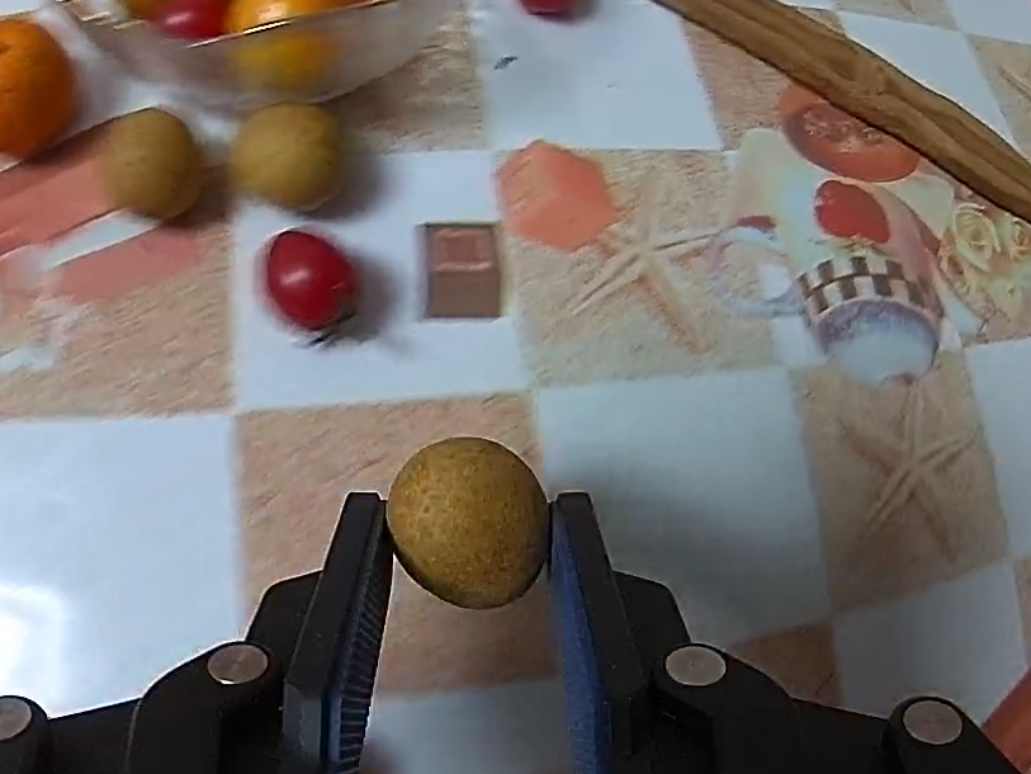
Give me the width of the round brown longan, please. [centimeters] Number only.
2

whats closer to the camera the round brown longan or the red tomato
round brown longan

Please work out how wide the red tomato is. [centimeters] Number only.
2

Depth estimate for the long wooden stick, please. [centimeters] Number only.
22

